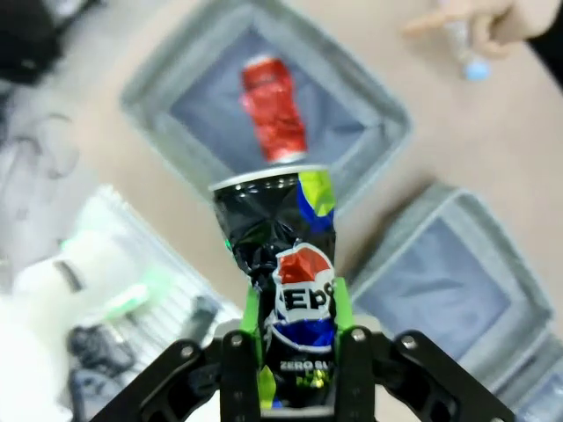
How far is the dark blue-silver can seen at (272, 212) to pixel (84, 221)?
Approx. 59.5 cm
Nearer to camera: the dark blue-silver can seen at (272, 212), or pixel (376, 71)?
The dark blue-silver can seen at (272, 212)
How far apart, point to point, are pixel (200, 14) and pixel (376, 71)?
Approx. 23.4 cm
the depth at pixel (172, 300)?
Approx. 57.8 cm
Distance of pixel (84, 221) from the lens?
Approx. 57.0 cm
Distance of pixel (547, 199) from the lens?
Approx. 37.5 cm
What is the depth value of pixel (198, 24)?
Approx. 34.2 cm
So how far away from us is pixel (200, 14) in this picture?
Approx. 32.6 cm
